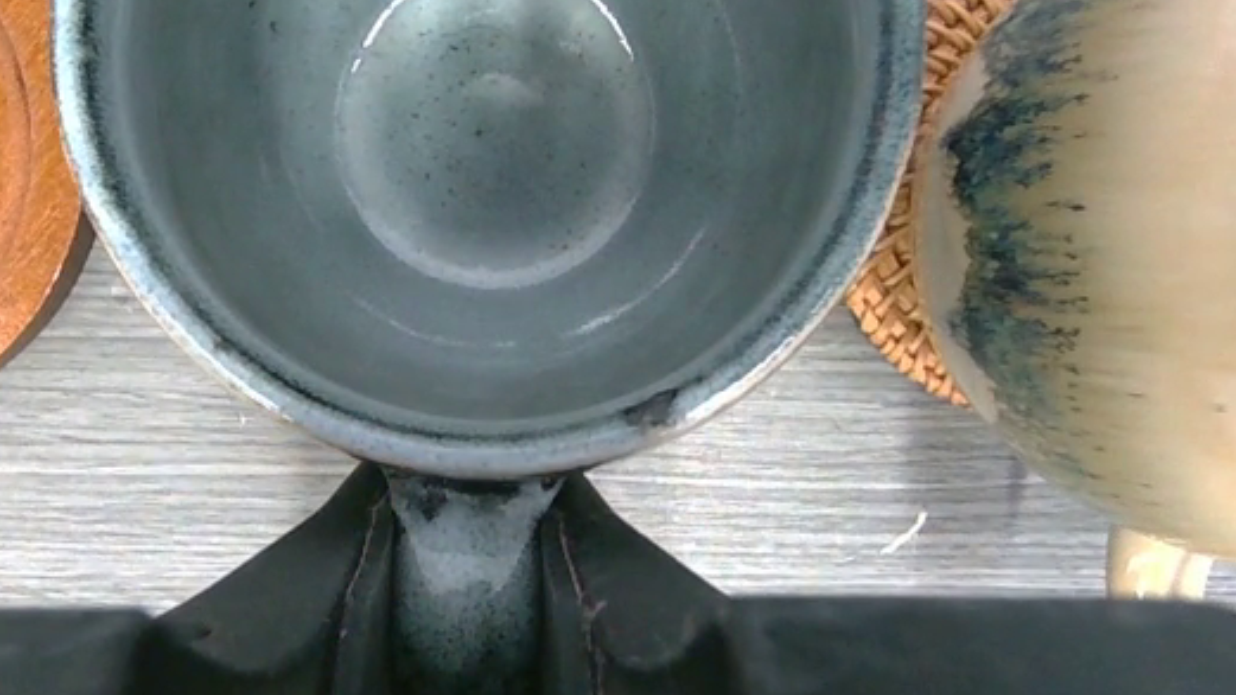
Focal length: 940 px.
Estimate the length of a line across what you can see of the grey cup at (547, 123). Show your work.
Physical size ~ 8.3 cm
Edge pixels: (65, 123), (912, 123)
Size in pixels = 912 - 65 = 847 px
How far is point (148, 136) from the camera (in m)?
0.097
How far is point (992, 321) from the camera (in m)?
0.129
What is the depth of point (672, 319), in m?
0.113
